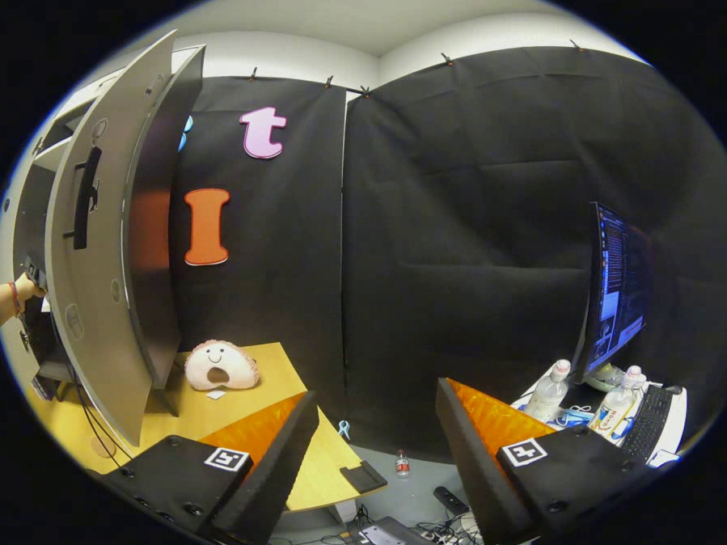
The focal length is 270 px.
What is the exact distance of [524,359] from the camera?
2.081ft

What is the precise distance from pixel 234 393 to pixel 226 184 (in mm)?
796

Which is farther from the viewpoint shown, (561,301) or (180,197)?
(180,197)

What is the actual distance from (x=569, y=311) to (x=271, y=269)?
1019mm

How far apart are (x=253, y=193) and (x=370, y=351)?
863mm

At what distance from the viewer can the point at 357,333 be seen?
107.6 centimetres

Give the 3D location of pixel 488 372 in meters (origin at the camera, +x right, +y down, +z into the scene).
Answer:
(0.411, 0.371, 0.713)

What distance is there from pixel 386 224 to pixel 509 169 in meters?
0.499

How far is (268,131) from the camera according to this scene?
2.743ft

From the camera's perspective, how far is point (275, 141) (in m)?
0.864

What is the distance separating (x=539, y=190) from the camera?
22.28 inches

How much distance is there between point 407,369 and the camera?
0.936 m

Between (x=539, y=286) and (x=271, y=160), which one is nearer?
(x=539, y=286)

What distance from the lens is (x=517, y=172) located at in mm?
599

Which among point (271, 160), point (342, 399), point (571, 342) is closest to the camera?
point (571, 342)

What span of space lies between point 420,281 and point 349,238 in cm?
37.1

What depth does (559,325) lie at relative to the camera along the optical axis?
56.2 centimetres

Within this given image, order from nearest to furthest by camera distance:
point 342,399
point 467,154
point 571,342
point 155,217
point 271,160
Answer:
point 155,217
point 571,342
point 467,154
point 271,160
point 342,399

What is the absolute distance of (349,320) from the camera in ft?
3.600

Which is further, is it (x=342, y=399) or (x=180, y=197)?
(x=342, y=399)

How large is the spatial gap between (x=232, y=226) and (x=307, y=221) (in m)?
0.297

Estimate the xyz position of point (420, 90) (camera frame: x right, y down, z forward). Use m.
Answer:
(0.216, -0.823, 0.764)

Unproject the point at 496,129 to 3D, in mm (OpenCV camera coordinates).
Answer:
(408, -513, 611)
